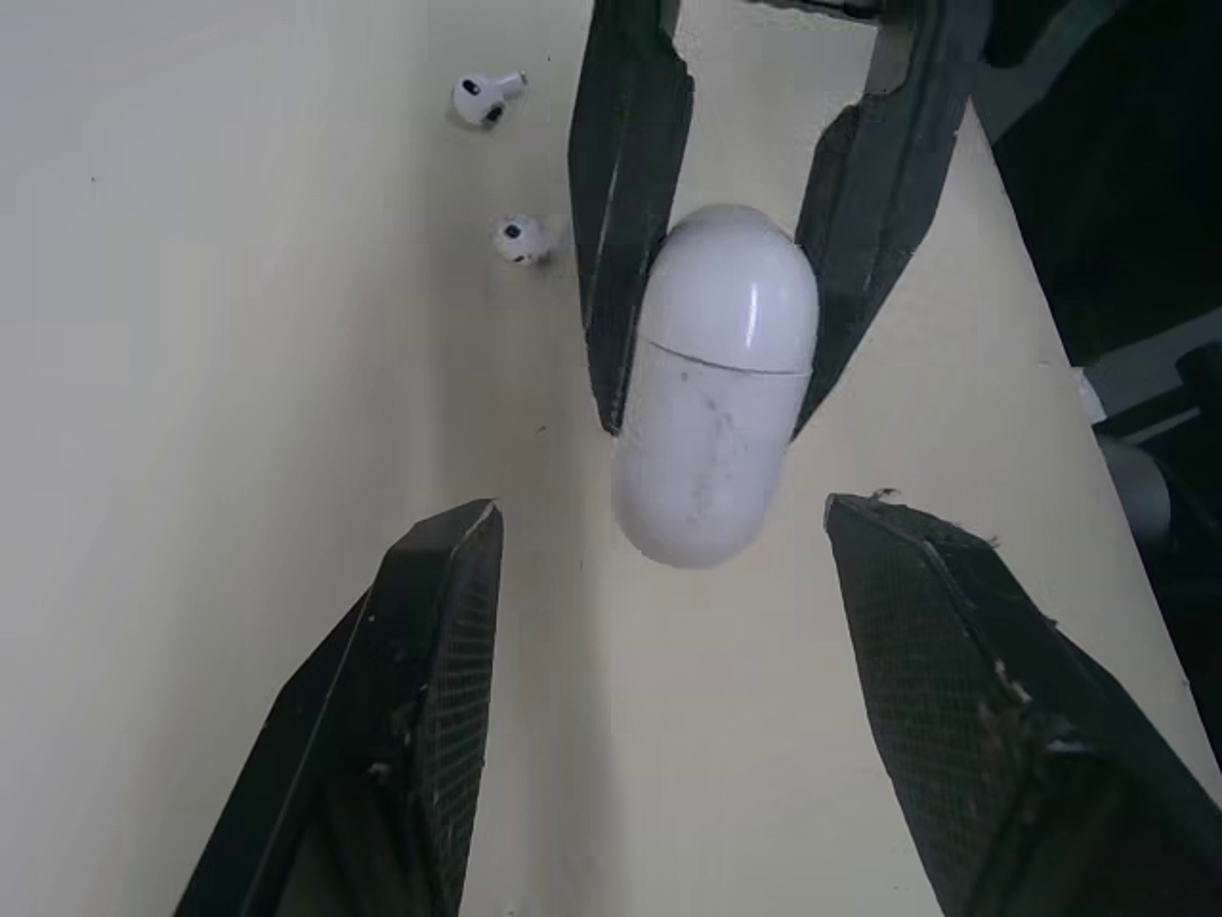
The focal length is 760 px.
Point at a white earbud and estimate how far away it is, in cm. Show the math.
Position in the image: (482, 96)
Endpoints: (489, 78), (491, 126)
Size in the image = sqrt((491 - 489)**2 + (126 - 78)**2) = 48 px
True size ~ 1.6 cm
Depth = focal length * true size / size in the image = 760 * 1.6 / 48 = 25.3 cm
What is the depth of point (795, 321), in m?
0.084
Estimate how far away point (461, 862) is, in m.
0.073
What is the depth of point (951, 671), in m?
0.068
